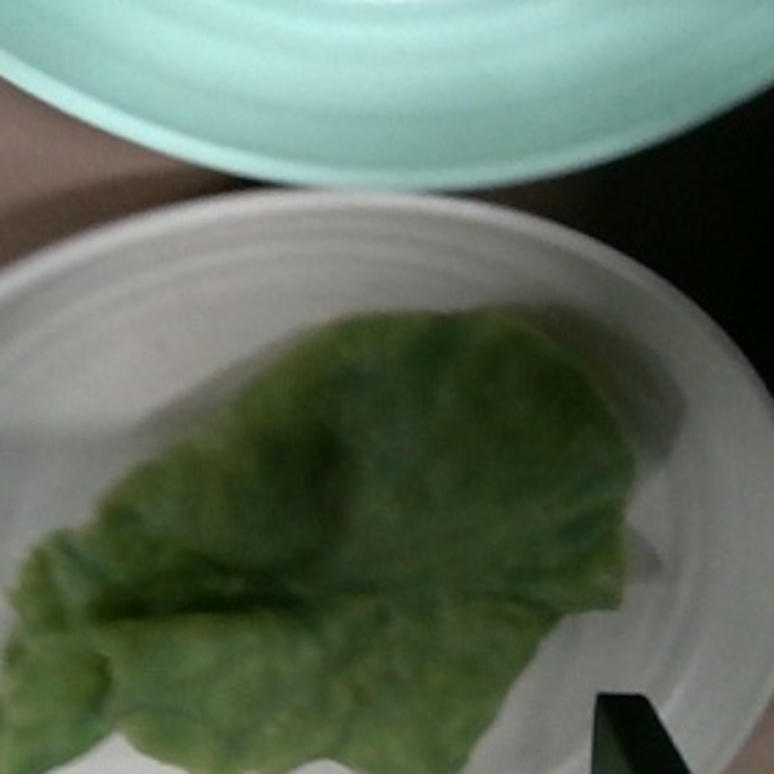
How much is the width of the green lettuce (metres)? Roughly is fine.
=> about 0.12 meters
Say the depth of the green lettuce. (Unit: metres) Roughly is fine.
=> about 0.20 meters
